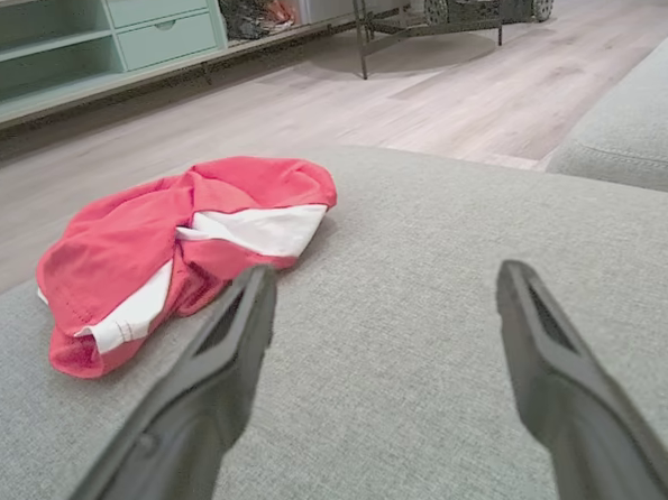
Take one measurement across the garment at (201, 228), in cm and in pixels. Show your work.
Actual size: about 19.7 cm
Edge pixels: (53, 315), (313, 163)
Size in the image = sqrt((313 - 53)^2 + (315 - 163)^2) = 301 px
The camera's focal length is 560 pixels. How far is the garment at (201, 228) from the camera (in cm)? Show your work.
Distance = focal length * actual size / size in the image = 560 * 19.7 / 301 = 36.7 cm
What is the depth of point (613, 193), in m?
0.414
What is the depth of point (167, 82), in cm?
266.9
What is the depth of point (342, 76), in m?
2.322
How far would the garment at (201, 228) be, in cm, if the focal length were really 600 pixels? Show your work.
Distance = focal length * actual size / size in the image = 600 * 19.7 / 301 = 39.3 cm
